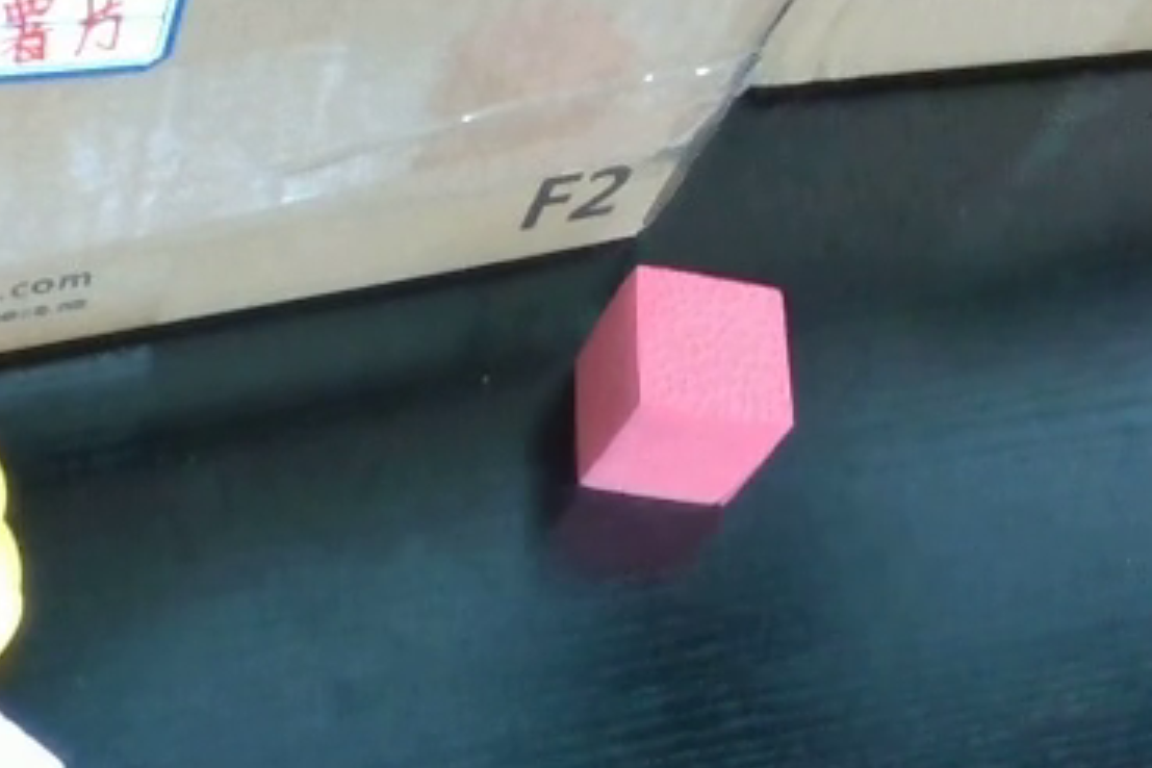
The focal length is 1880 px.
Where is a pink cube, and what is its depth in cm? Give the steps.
Position in the image: (682, 373)
Endpoints: (671, 497), (700, 277)
Apparent size = √((700 - 671)² + (497 - 277)²) = 222 px
Physical size ≈ 5.1 cm
Depth = focal length × physical size / apparent size = 1880 × 5.1 / 222 = 43.2 cm
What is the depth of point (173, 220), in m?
0.388
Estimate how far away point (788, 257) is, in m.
0.492
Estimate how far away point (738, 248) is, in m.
0.490
